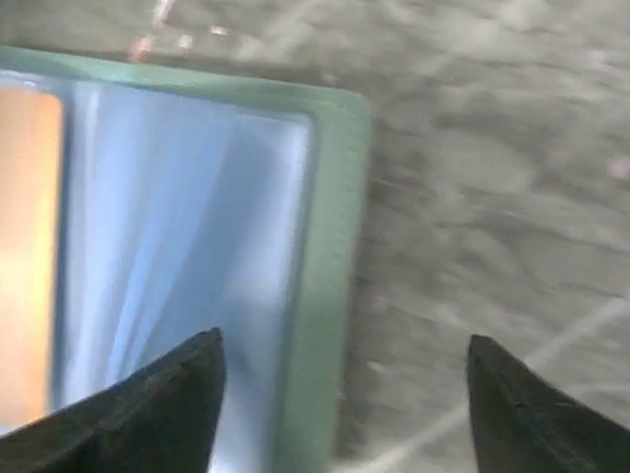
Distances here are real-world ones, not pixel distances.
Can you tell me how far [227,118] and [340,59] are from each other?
33 mm

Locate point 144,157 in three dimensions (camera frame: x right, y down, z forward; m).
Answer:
(-0.039, -0.018, 0.156)

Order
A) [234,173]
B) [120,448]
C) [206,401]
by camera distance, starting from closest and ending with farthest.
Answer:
1. [120,448]
2. [206,401]
3. [234,173]

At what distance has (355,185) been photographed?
0.525 ft

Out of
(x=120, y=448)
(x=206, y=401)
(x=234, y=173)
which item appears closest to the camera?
(x=120, y=448)

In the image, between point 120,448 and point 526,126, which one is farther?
point 526,126

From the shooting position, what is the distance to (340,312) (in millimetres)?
163

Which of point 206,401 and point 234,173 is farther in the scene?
point 234,173

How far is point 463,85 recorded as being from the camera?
6.21 inches

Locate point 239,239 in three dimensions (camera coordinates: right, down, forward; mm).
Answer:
(-17, 1, 154)

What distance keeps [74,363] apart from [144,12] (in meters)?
0.089

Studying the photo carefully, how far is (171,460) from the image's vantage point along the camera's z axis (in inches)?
4.28

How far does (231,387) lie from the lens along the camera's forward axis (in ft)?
0.536

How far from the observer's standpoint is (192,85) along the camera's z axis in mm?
163

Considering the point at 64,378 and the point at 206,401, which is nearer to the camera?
the point at 206,401

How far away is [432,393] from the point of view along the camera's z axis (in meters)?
0.173

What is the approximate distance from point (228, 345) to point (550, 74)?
101 millimetres

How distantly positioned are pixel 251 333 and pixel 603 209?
0.300ft

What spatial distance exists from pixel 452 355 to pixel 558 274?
0.035 metres

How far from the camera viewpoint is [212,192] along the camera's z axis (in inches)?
6.04

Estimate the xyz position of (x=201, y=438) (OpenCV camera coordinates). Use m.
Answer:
(-0.022, 0.039, 0.128)

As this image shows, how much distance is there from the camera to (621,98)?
0.500ft

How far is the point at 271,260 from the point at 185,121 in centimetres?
3.7
